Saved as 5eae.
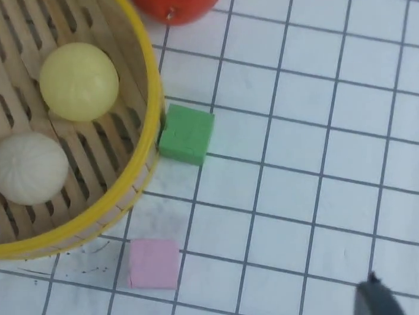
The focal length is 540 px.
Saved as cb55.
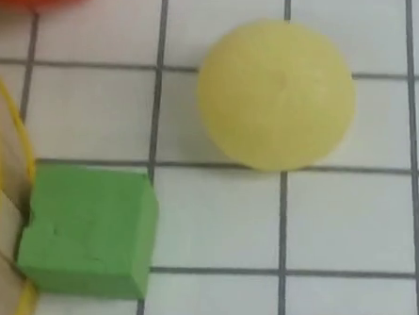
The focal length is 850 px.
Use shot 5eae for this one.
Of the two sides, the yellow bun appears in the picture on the left.
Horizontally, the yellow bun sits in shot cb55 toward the right.
